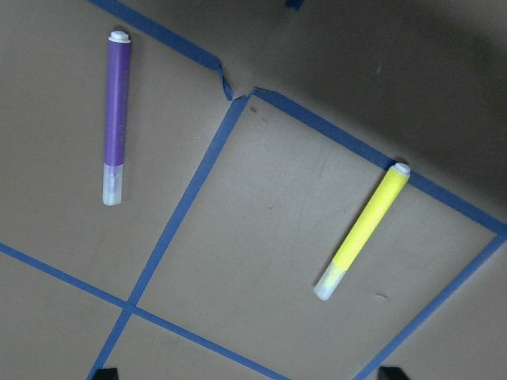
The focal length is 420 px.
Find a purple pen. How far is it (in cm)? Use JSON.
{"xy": [120, 45], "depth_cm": 26.7}
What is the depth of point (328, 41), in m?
0.26
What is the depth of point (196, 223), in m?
0.33
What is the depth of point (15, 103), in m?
0.29
